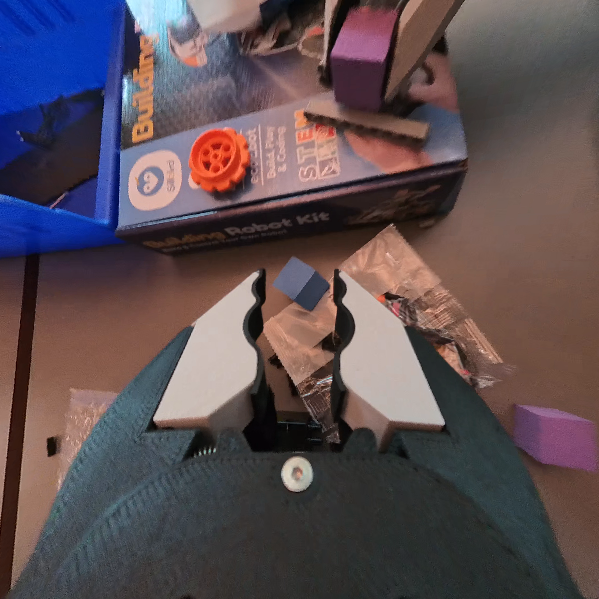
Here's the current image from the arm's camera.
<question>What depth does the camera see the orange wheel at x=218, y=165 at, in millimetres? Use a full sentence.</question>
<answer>The z-distance from the camera to the orange wheel at x=218, y=165 is 151 mm.</answer>
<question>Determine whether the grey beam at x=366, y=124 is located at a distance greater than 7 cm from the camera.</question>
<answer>yes</answer>
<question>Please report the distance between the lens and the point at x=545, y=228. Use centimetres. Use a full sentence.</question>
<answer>The point at x=545, y=228 is at a depth of 16.8 cm.</answer>
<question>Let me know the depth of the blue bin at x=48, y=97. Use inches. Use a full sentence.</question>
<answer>The camera sees the blue bin at x=48, y=97 at a depth of 11.2 in.</answer>
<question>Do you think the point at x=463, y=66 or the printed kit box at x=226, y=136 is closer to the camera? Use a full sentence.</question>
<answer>Of the printed kit box at x=226, y=136 and the point at x=463, y=66, the one nearer the lens is the printed kit box at x=226, y=136.</answer>
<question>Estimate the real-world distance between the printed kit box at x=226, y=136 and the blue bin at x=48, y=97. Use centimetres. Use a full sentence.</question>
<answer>The blue bin at x=48, y=97 lies at a distance from the printed kit box at x=226, y=136 of about 30.8 cm.</answer>
